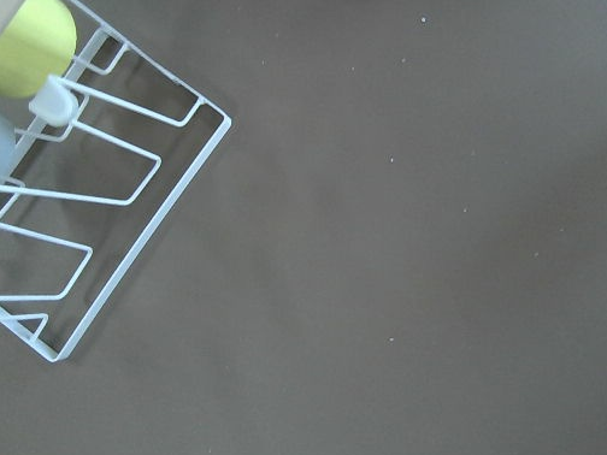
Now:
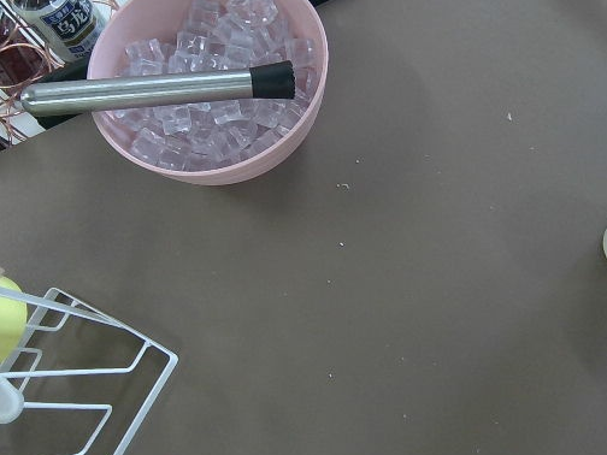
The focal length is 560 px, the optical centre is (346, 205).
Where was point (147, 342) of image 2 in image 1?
[200, 99]
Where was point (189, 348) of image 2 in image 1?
[244, 113]
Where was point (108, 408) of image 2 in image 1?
[158, 160]
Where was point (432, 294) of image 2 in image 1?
[518, 88]
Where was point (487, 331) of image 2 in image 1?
[571, 135]
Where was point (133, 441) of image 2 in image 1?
[180, 196]
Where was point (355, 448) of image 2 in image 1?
[409, 233]
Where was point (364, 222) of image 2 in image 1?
out of view
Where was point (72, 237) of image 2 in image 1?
out of view
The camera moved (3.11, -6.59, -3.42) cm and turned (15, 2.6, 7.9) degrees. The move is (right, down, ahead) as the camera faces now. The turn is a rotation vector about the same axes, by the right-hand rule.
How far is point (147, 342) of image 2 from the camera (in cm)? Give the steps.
Match in image 1: (200, 99)
Lens distortion: small
With the camera's turn undone = (200, 99) rotated by (-15, -2.6, -7.9) degrees = (171, 269)
Disparity in y = 269 - 342 = -73 px
Pixels from centre = 269 - 205 = 64 px
Depth = (focal length * move down - pixels from centre * move ahead) / disparity = (560 * (-6.59) - 64 * (-3.42)) / (-73) = (-3690.4 - (-218.88)) / (-73) = -3471.52 / (-73) = 47.6 cm
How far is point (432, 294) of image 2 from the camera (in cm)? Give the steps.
Match in image 1: (518, 88)
Lens distortion: small
With the camera's turn undone = (518, 88) rotated by (-15, -2.6, -7.9) degrees = (480, 216)
Disparity in y = 216 - 294 = -78 px
Pixels from centre = 216 - 205 = 11 px
Depth = (focal length * move down - pixels from centre * move ahead) / disparity = (560 * (-6.59) - 11 * (-3.42)) / (-78) = (-3690.4 - (-37.62)) / (-78) = -3652.78 / (-78) = 46.8 cm
